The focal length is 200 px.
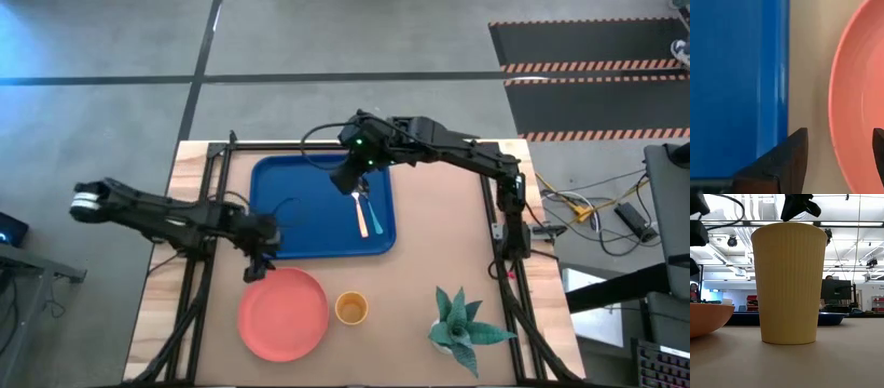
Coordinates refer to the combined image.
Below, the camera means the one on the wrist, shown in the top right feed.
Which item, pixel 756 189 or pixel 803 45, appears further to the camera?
pixel 803 45

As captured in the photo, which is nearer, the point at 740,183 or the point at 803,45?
the point at 740,183

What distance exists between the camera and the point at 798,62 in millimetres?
208

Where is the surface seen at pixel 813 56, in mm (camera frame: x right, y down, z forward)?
(29, -42, 210)

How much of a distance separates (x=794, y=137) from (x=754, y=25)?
5.72 inches

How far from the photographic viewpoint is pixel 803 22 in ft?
0.710

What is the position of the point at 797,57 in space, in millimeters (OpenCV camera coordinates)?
(12, -41, 209)

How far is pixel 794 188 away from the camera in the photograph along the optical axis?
0.075m

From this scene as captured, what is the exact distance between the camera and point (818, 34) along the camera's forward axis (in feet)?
0.706

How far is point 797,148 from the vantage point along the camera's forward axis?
0.079 m

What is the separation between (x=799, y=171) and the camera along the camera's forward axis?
83 millimetres

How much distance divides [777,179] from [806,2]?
0.208 metres

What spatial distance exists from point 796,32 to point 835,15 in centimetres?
5.0

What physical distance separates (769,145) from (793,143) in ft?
0.341

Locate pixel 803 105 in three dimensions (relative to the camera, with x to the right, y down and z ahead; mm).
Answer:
(18, 8, 205)

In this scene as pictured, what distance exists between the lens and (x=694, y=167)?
19.2 centimetres

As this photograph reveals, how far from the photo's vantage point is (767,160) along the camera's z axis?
0.070 m

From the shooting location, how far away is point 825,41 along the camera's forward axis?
21.4 cm

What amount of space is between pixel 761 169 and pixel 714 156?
0.144 m
